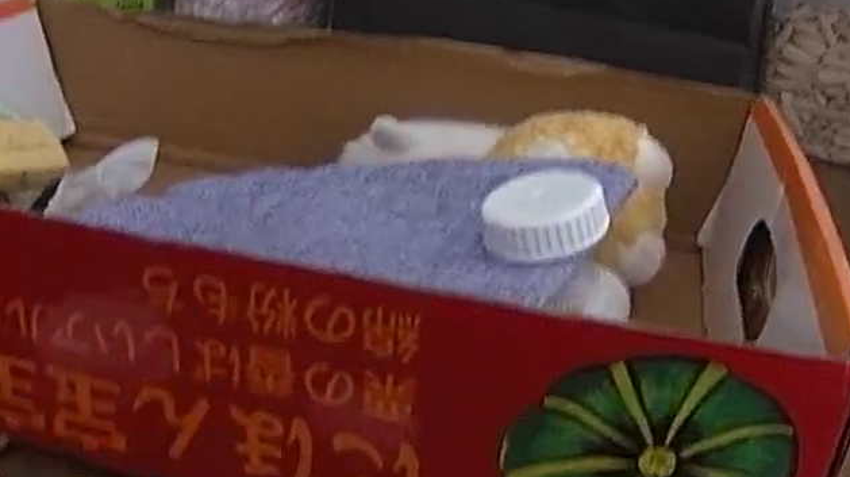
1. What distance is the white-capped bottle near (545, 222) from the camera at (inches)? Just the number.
9.0
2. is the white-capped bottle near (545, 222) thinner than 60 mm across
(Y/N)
Y
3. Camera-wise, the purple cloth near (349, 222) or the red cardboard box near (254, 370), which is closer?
red cardboard box
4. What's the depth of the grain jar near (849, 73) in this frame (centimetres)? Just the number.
56.6
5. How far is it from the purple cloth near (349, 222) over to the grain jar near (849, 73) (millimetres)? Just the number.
411
